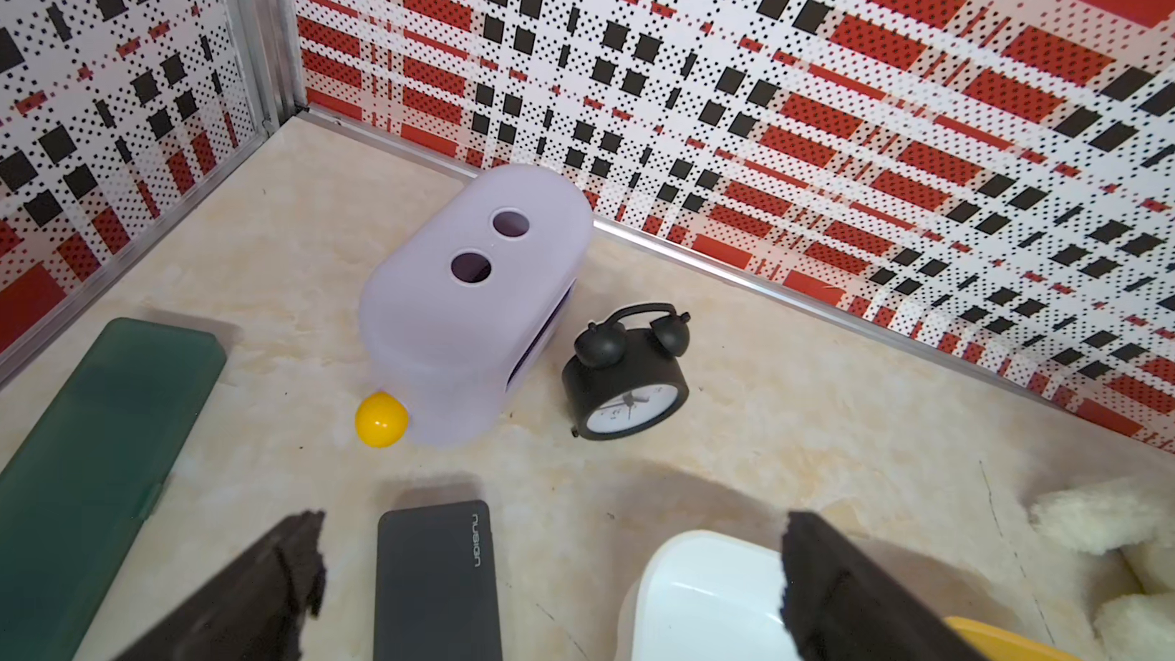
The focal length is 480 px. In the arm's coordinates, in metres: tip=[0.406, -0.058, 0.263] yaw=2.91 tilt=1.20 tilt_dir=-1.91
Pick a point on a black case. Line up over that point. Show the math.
Black case: at (437, 630)
Spot straight below the gripper: (437, 651)
Offset right in the picture ~ -0.001 m
Offset up in the picture ~ 0.009 m
Picture right, in the arm's axes = (cos(yaw), sin(yaw)) = (cos(2.91), sin(2.91)) = (-0.973, 0.230)
Picture up, in the arm's axes = (-sin(yaw), cos(yaw)) = (-0.230, -0.973)
Move = offset right * picture right + offset up * picture up = -0.001 * (-0.973, 0.230) + 0.009 * (-0.230, -0.973) = (-0.001, -0.009) m
Goal = tip + move = (0.406, -0.058) + (-0.001, -0.009) = (0.405, -0.067) m
Distance to move = sqrt((-0.001)**2 + (-0.009)**2) = 0.009 m
Lined up already (within 0.02 m)? 0.009 < 0.02, so yes
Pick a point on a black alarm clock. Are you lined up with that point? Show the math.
Black alarm clock: at (623, 376)
Spot straight below the gripper: (437, 651)
Offset right in the picture ~ 0.098 m
Offset up in the picture ~ 0.137 m
Picture right, in the arm's axes = (cos(yaw), sin(yaw)) = (cos(2.91), sin(2.91)) = (-0.973, 0.230)
Picture up, in the arm's axes = (-sin(yaw), cos(yaw)) = (-0.230, -0.973)
Move = offset right * picture right + offset up * picture up = 0.098 * (-0.973, 0.230) + 0.137 * (-0.230, -0.973) = (-0.127, -0.111) m
Goal = tip + move = (0.406, -0.058) + (-0.127, -0.111) = (0.279, -0.169) m
Distance to move = sqrt((-0.127)**2 + (-0.111)**2) = 0.169 m
Lined up (within 0.02 m)? 0.169 >= 0.02, so no
